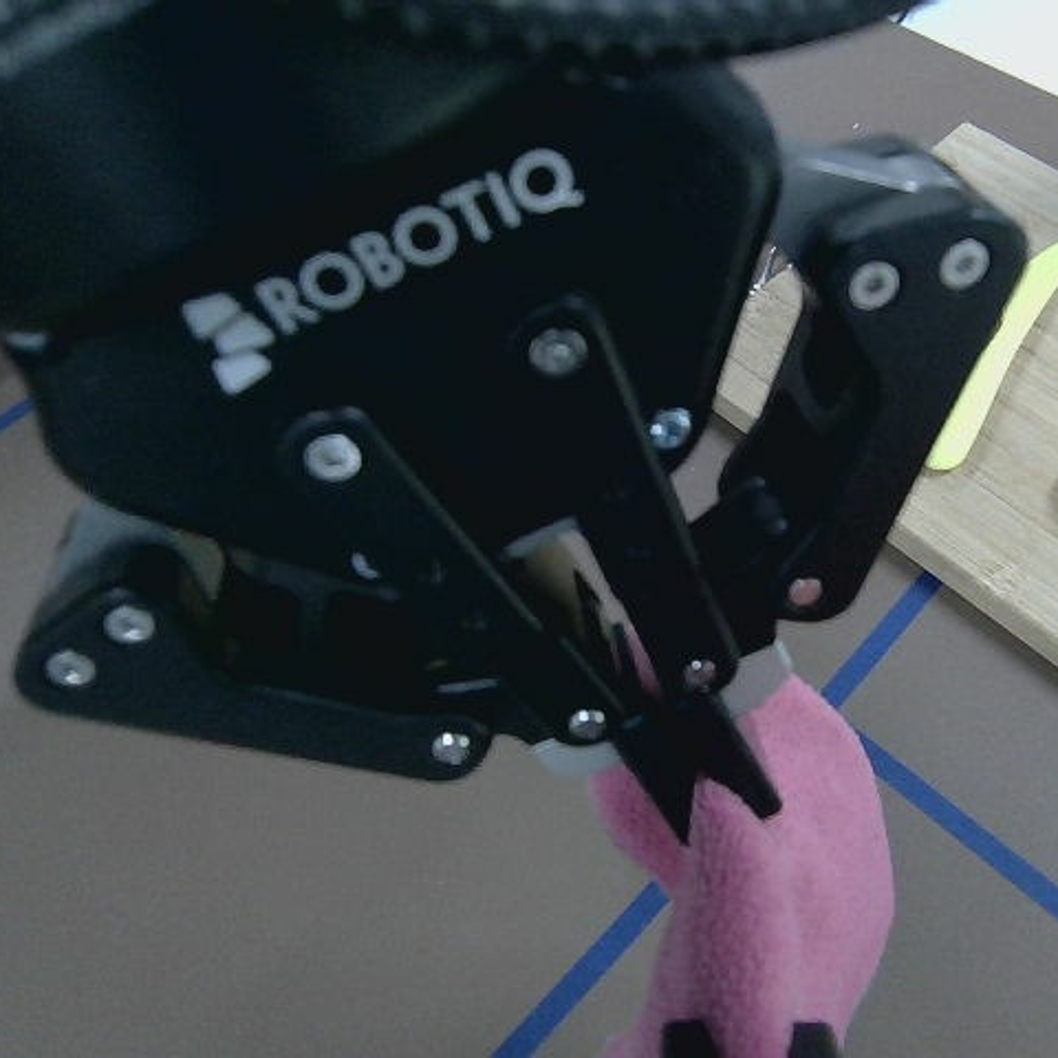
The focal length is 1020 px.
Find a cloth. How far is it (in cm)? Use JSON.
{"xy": [779, 860], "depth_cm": 16.1}
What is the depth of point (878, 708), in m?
0.414
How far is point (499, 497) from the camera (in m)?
0.108
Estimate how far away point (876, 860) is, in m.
0.180
